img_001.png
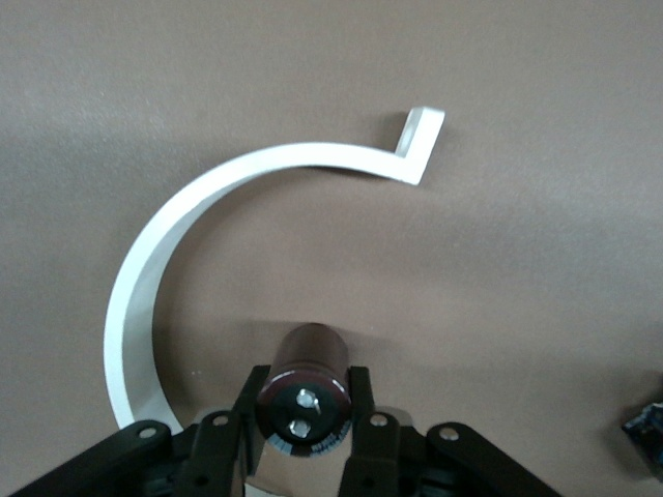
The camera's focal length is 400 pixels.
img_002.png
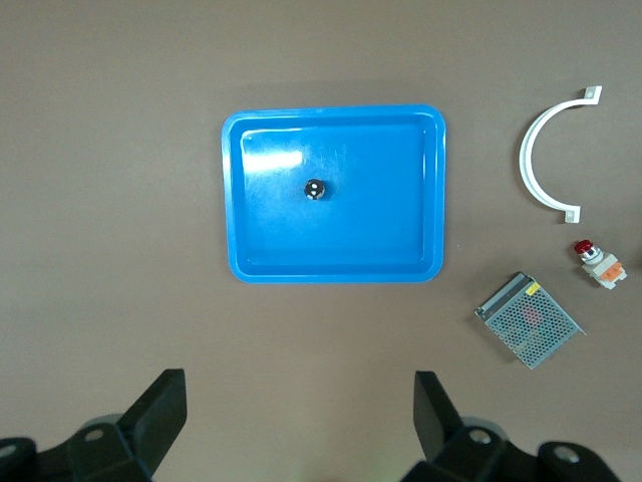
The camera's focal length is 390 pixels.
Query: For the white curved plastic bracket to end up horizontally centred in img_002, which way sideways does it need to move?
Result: Left
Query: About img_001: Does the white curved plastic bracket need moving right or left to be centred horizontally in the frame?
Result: Right
